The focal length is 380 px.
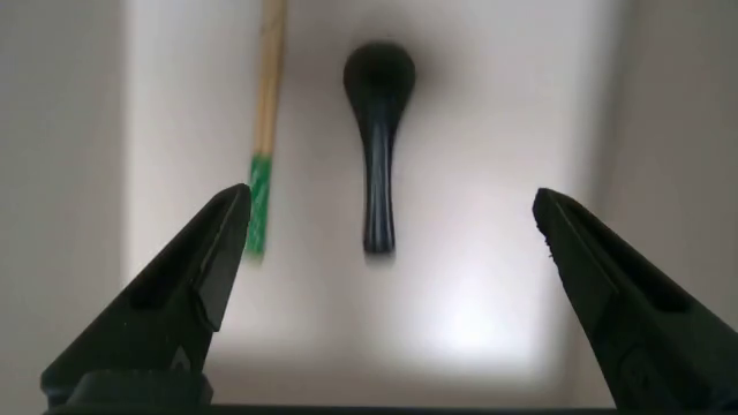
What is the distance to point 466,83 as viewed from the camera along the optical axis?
22.0cm

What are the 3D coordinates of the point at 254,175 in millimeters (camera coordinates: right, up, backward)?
(-77, 21, -256)

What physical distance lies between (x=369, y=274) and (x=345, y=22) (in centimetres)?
17.4

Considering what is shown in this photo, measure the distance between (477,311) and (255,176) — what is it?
0.651 ft

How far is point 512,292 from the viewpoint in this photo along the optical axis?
0.968ft

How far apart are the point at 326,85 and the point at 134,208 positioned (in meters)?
0.15

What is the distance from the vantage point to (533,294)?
0.29m

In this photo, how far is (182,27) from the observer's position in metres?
0.21

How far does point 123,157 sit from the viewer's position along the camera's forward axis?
24.7 cm

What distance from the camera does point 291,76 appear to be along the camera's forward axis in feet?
0.76

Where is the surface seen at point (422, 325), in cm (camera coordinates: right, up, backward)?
(4.3, -9.3, -29.2)

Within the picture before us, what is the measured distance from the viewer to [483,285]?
0.966ft

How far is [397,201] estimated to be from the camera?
279 mm

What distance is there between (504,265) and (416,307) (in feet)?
0.25

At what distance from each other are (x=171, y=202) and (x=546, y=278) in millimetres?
279

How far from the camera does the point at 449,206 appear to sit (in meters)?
0.27

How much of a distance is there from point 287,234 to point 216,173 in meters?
0.06

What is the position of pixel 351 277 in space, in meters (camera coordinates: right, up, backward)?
(-0.012, -0.052, -0.274)
